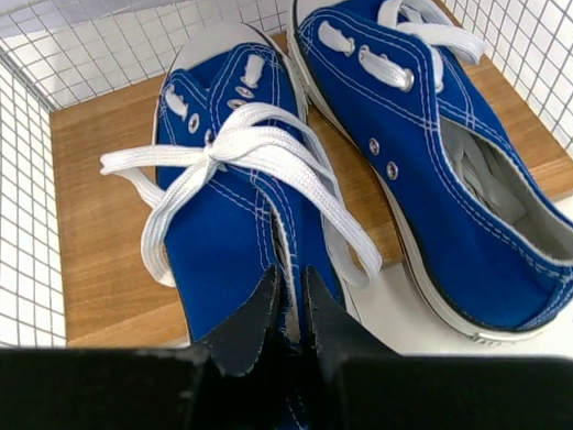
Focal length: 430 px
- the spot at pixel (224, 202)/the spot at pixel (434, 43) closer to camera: spot at pixel (224, 202)
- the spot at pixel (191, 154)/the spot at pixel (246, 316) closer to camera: spot at pixel (246, 316)
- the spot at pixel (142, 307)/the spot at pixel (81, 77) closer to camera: spot at pixel (142, 307)
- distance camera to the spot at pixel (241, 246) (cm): 16.2
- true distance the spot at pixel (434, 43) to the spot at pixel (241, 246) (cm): 14.3
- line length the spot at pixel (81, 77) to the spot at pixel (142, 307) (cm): 18.9
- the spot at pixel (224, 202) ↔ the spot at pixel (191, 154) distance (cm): 2.3
